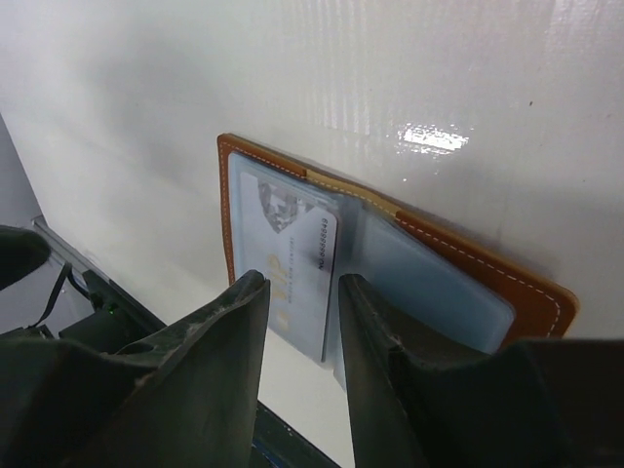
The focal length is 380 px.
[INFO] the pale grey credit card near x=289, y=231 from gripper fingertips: 0.026 m
